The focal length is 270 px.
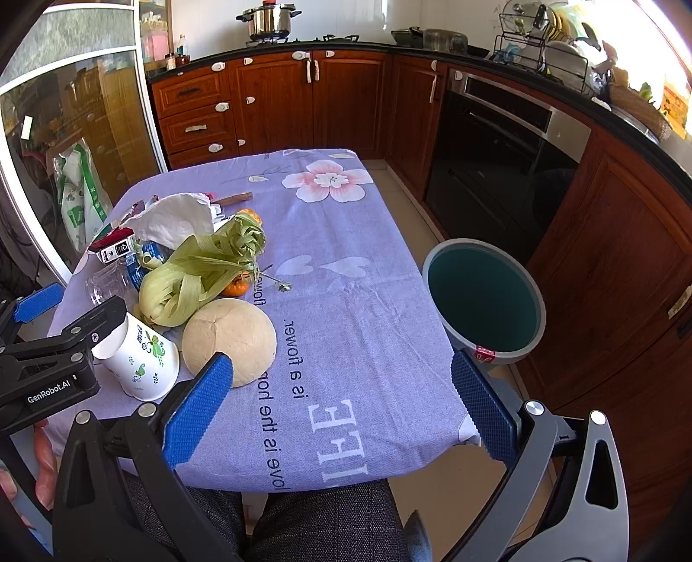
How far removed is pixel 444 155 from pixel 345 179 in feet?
2.027

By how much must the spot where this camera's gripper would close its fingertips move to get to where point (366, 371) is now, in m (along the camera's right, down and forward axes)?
(0.022, 0.050, 0.108)

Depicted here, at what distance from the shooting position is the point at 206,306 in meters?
0.244

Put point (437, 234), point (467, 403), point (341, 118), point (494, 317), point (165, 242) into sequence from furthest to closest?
1. point (341, 118)
2. point (437, 234)
3. point (494, 317)
4. point (165, 242)
5. point (467, 403)

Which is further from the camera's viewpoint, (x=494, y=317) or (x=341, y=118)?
(x=341, y=118)

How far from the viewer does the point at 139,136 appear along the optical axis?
34.52 inches

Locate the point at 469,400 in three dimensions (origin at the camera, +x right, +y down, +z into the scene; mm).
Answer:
(50, 48, 88)

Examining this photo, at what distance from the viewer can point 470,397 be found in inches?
3.44

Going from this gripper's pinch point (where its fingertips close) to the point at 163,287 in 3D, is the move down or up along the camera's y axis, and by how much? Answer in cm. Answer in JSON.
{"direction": "up", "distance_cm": 2.8}

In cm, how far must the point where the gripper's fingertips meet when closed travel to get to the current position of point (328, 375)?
11.8

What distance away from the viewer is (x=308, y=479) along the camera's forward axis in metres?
0.172

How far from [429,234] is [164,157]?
1.435 metres

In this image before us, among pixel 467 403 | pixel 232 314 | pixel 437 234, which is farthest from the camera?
pixel 437 234

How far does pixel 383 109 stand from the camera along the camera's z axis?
1210mm

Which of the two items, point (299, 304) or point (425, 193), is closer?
point (299, 304)

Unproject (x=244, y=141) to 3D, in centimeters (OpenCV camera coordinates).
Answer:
(-51.6, -72.4, 119.7)

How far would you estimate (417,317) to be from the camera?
0.278m

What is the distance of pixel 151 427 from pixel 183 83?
1.463 metres

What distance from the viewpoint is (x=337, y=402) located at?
0.217 m

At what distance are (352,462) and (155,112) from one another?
1571 mm

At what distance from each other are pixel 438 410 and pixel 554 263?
51.2 cm

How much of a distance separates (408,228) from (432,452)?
40.76 inches

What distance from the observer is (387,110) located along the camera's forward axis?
1.206 metres

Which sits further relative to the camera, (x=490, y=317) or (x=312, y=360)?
(x=490, y=317)

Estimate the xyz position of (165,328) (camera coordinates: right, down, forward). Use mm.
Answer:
(-192, 54, 238)

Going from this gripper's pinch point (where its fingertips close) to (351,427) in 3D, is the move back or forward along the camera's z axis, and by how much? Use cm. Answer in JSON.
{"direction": "forward", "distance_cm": 7.3}

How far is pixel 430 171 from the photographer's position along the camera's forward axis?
1.006 meters
